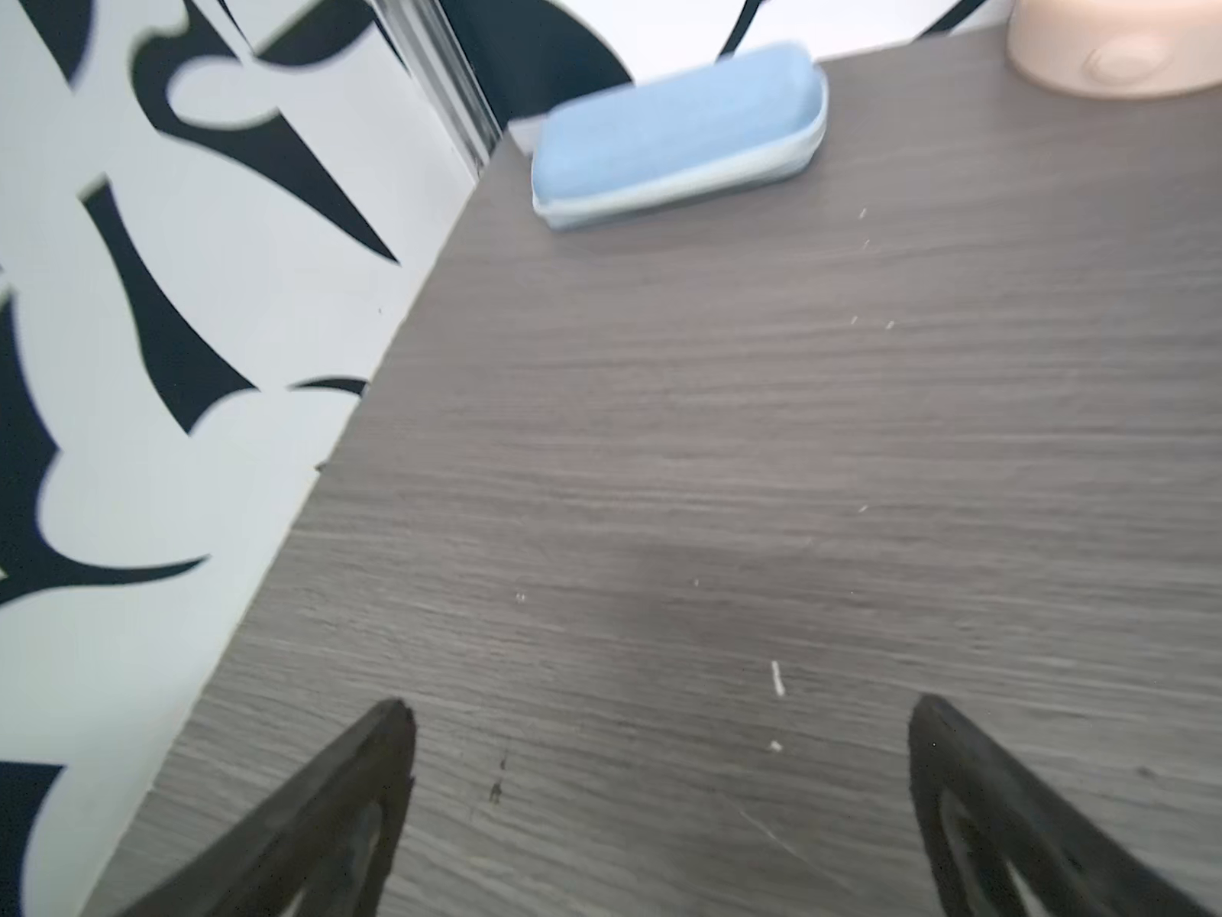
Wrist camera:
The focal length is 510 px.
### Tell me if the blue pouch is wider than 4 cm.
Yes

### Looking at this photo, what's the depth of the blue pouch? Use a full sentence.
The photo places the blue pouch at a depth of 28.3 cm.

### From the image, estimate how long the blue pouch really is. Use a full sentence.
The object referred to as the blue pouch is roughly 17.6 cm long.

